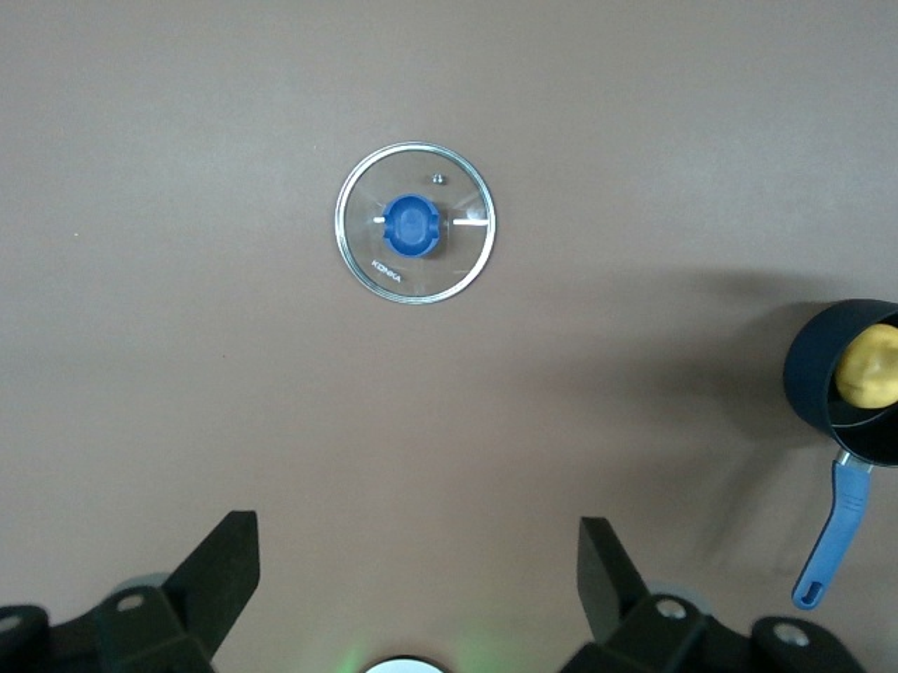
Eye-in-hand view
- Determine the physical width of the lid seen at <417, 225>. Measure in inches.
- 6.8 in
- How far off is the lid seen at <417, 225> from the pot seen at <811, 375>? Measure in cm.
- 44.2 cm
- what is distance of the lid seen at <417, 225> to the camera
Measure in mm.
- 538 mm
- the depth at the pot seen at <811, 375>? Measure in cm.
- 57.0 cm
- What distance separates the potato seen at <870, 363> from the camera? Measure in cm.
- 55.5 cm
